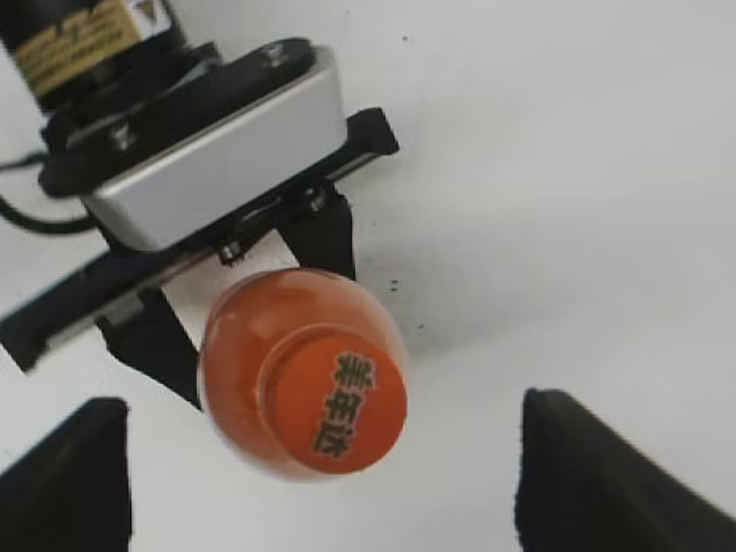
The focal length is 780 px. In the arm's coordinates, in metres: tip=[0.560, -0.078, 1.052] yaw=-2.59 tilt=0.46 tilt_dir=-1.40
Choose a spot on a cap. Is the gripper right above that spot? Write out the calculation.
Cap: pixel (337, 395)
Going straight down, the gripper lands at: (291, 414)
Error right in the picture ≈ 0.010 m
Error up in the picture ≈ 0.003 m
Picture right, in the arm's axes = (cos(yaw), sin(yaw)) = (cos(-2.59), sin(-2.59)) = (-0.852, -0.524)
Picture up, in the arm's axes = (-sin(yaw), cos(yaw)) = (0.524, -0.852)
Move = error right · picture right + error up · picture up = 0.010 · (-0.852, -0.524) + 0.003 · (0.524, -0.852) = (-0.007, -0.008) m
New position = tip + move = (0.560, -0.078) + (-0.007, -0.008) = (0.553, -0.086) m
Distance to move = √((-0.007)² + (-0.008)²) = 0.011 m
Lined up (within 0.02 m)? 0.011 < 0.02, so yes
